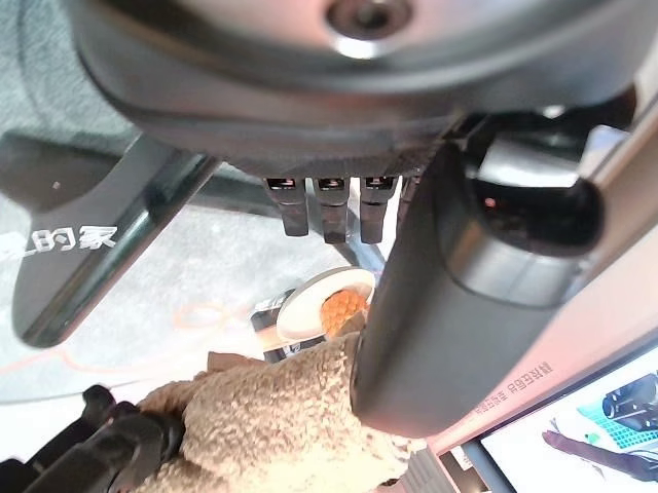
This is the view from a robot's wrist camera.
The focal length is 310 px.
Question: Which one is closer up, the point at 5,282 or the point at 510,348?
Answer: The point at 510,348

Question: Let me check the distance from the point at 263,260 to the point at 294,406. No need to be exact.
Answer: 30 centimeters

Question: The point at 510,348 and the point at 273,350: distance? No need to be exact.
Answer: 56 centimeters

